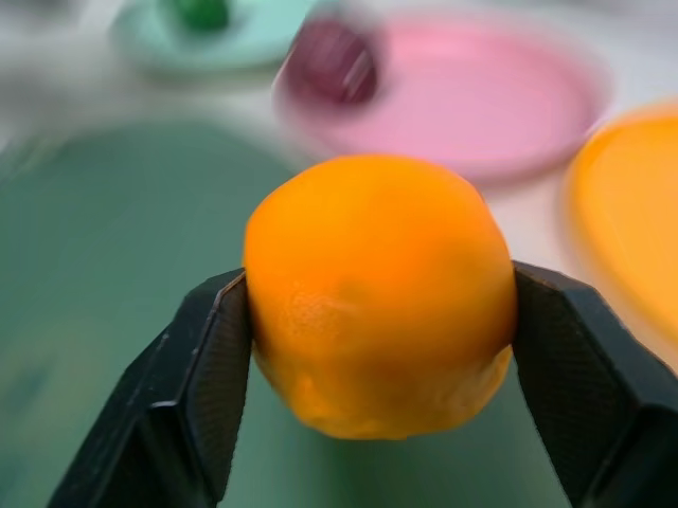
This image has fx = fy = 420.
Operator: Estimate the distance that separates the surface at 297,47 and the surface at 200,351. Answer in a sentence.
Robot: The surface at 297,47 and the surface at 200,351 are 24.4 cm apart.
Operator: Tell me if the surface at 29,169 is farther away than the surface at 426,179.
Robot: Yes.
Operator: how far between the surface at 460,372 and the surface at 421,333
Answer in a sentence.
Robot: A straight line from the surface at 460,372 to the surface at 421,333 would be 1.3 cm long.
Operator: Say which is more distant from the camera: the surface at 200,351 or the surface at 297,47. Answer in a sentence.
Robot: Out of the surface at 200,351 and the surface at 297,47, the one further from the camera is the surface at 297,47.
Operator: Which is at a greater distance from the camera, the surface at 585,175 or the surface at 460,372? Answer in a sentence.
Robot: Measured from the camera, the farther of the surface at 585,175 and the surface at 460,372 is the surface at 585,175.
